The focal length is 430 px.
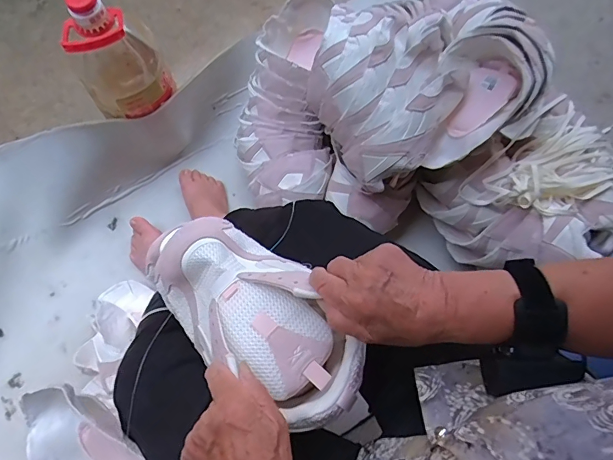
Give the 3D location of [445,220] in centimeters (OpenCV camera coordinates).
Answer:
(25.1, -1.6, 77.1)

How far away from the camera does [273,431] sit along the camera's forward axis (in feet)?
1.016

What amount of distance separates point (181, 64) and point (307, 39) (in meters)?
0.335

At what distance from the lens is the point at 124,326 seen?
0.713 meters

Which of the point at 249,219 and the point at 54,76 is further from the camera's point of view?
the point at 54,76

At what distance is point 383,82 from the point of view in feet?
2.117

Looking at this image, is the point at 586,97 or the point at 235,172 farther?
the point at 586,97

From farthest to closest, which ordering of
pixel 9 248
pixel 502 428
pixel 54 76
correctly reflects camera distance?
pixel 54 76 → pixel 9 248 → pixel 502 428

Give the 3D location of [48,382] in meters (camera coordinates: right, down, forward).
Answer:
(-0.465, 0.274, 0.768)

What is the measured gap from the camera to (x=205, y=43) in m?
1.041

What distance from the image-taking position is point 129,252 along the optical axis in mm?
858

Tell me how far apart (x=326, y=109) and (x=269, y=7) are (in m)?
0.587

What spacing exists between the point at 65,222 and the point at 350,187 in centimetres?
55.5

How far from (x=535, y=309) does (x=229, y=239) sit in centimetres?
27.9

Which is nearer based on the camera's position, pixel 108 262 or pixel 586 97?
pixel 108 262

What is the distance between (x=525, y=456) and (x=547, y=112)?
71.3 cm

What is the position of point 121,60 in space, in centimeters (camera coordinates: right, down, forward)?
(-29.7, -27.2, 68.6)

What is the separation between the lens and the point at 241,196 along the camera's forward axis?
89.4cm

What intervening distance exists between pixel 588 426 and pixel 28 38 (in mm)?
1284

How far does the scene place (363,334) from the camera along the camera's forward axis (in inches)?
13.50

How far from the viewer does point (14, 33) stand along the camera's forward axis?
1.046 meters

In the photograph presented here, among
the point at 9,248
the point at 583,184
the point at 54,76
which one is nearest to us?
the point at 583,184

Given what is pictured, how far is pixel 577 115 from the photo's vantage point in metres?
0.800
